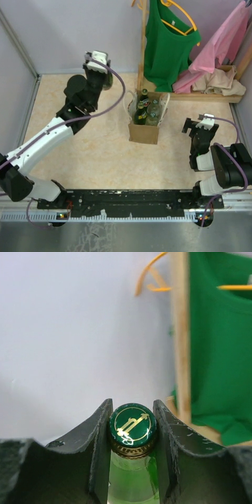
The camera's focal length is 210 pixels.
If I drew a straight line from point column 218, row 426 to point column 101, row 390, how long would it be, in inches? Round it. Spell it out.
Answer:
fourteen inches
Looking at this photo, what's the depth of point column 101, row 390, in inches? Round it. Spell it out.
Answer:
twenty-four inches
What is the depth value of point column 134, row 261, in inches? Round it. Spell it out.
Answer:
seventeen inches
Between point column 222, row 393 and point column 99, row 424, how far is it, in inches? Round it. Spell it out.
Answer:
nineteen inches
